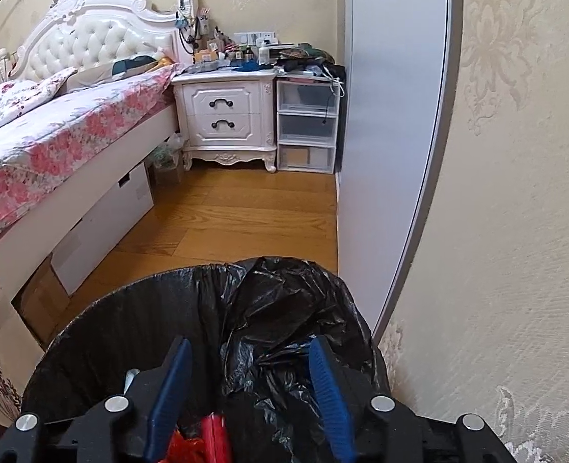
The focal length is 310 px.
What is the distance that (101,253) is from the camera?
1085mm

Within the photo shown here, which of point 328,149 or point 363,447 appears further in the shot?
point 328,149

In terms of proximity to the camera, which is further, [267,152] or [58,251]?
[267,152]

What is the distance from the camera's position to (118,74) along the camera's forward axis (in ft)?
4.426

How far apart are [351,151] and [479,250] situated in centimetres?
93.2

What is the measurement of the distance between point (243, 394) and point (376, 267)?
0.323m

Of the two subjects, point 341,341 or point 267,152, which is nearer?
point 341,341

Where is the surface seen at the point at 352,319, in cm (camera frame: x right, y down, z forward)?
(4.8, 6.1, 21.0)

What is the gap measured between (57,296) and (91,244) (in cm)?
24.7

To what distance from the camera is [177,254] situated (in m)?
1.133

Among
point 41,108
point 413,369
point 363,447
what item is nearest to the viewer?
point 363,447

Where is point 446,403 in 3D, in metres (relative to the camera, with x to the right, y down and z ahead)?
(0.112, 0.109, 0.165)

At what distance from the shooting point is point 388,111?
1.513ft

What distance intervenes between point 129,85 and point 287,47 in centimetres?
87.8

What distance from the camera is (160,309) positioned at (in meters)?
0.266

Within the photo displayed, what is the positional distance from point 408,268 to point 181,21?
74.89 inches

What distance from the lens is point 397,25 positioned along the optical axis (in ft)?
1.161

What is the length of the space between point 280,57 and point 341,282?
5.192 feet

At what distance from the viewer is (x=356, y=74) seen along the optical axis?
88.8 centimetres

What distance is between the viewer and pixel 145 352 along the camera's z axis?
0.255 m

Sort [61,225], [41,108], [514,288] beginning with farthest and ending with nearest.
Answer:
1. [41,108]
2. [61,225]
3. [514,288]

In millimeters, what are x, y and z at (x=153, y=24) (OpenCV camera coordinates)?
(-763, -1327, 1522)

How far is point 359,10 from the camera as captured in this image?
0.728 metres
